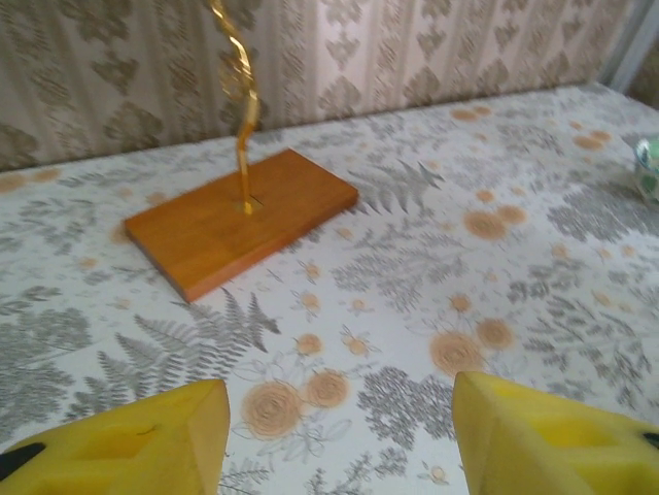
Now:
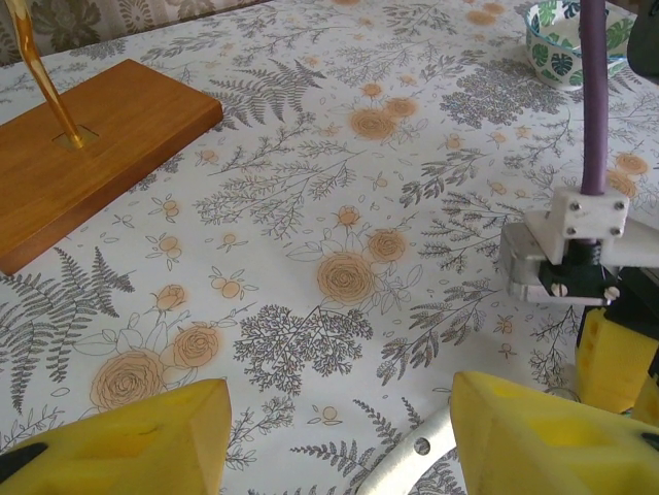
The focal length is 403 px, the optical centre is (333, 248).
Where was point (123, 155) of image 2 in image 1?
[281, 223]
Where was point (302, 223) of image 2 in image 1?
[420, 301]
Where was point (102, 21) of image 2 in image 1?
[270, 116]
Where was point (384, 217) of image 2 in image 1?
[492, 308]
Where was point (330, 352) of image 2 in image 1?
[440, 418]
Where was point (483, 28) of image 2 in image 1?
[590, 152]
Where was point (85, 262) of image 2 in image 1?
[244, 303]
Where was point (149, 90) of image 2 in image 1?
[303, 174]
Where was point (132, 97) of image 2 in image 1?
[290, 178]
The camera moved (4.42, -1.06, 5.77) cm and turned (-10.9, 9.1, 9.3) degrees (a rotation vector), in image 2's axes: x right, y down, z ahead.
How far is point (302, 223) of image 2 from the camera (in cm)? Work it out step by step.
In image 1: (420, 301)
Lens distortion: small
Without the rotation = (420, 301) rotated by (10.9, -9.1, -9.3) degrees = (356, 215)
Parallax in x = 356 - 302 = 54 px
Pixels from centre = 356 - 333 = 23 px
Depth = (focal length * move right - pixels from centre * move ahead) / parallax = (403 * 4.42 - 23 * 5.77) / 54 = (1781.26 - 132.71) / 54 = 1648.55 / 54 = 30.5 cm
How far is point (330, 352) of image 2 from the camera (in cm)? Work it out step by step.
In image 1: (440, 418)
Lens distortion: small
Without the rotation = (440, 418) rotated by (10.9, -9.1, -9.3) degrees = (388, 317)
Parallax in x = 388 - 330 = 58 px
Pixels from centre = 388 - 333 = 55 px
Depth = (focal length * move right - pixels from centre * move ahead) / parallax = (403 * 4.42 - 55 * 5.77) / 58 = (1781.26 - 317.35) / 58 = 1463.91 / 58 = 25.2 cm
